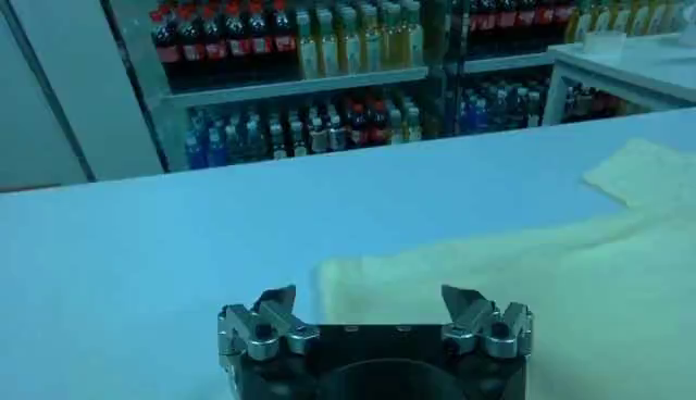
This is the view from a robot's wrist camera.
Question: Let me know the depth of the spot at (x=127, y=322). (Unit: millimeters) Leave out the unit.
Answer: 312

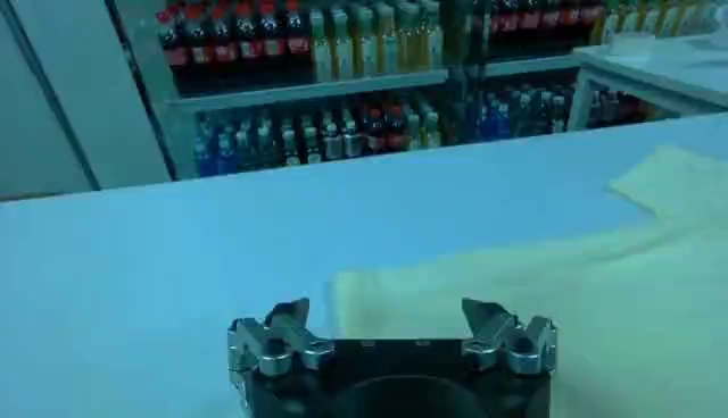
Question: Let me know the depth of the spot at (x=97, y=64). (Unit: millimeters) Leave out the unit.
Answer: 1981

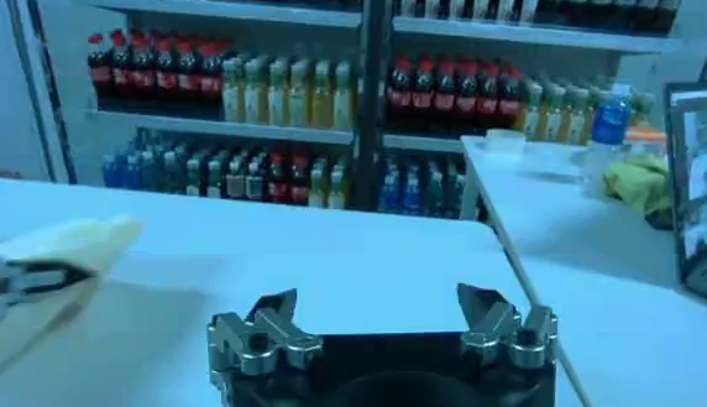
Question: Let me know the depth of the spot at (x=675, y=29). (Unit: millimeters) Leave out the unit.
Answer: 1260

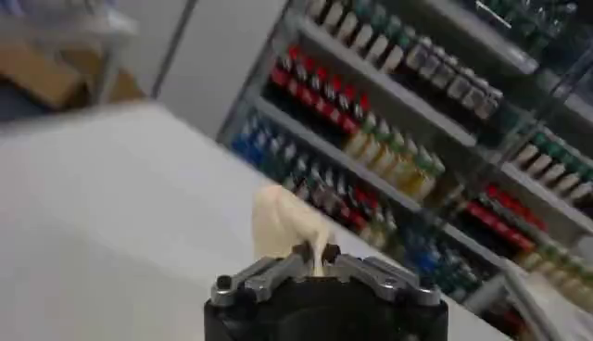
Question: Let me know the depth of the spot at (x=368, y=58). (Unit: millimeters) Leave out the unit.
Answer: 1251

